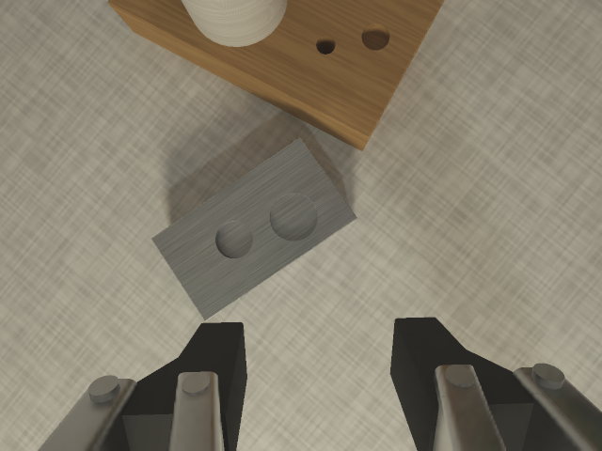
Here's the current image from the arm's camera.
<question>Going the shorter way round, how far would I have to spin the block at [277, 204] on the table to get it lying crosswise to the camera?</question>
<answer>34 deg</answer>
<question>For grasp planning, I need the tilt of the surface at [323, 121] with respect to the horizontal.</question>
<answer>90 deg</answer>
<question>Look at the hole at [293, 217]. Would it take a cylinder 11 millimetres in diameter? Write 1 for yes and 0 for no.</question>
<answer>1</answer>
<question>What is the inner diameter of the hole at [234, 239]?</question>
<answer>20 millimetres</answer>
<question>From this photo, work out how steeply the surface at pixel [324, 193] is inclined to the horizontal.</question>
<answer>0 deg</answer>
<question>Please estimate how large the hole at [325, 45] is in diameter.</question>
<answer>10 millimetres</answer>
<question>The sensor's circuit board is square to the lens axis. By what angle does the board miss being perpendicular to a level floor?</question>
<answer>86 deg</answer>
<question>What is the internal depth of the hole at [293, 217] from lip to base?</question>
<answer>3 millimetres</answer>
